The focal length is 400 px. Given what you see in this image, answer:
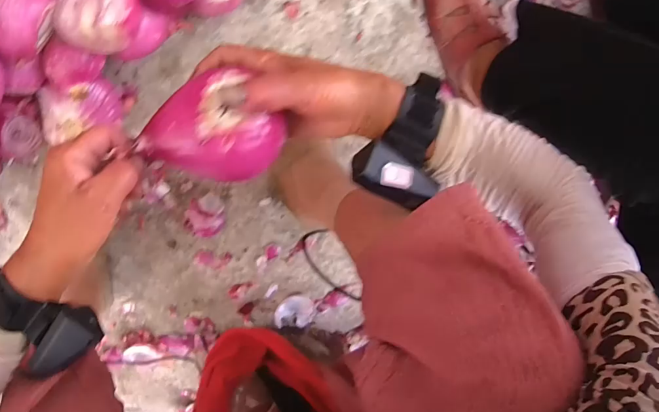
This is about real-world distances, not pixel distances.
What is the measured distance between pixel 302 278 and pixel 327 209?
0.672ft

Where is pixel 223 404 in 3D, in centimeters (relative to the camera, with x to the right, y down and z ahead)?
(-8.9, 19.6, 34.8)

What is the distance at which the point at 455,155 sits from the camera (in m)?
0.302

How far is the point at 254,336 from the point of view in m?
0.367

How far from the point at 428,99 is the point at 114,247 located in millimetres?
442

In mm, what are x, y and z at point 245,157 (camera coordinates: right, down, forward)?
(-56, -32, 262)

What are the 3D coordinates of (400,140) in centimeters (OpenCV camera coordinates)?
(5.4, -4.7, 29.8)

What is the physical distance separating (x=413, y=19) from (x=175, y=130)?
391mm

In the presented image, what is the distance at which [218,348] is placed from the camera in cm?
38.9

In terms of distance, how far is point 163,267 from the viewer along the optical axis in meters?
0.539

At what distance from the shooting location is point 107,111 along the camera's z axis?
1.195 ft

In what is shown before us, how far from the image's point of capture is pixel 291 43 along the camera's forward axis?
0.455m

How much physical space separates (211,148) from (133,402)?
0.666 metres

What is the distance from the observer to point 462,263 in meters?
0.240

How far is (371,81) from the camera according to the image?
0.941 ft

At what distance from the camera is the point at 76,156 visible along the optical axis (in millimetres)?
226

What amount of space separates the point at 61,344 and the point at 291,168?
0.313m
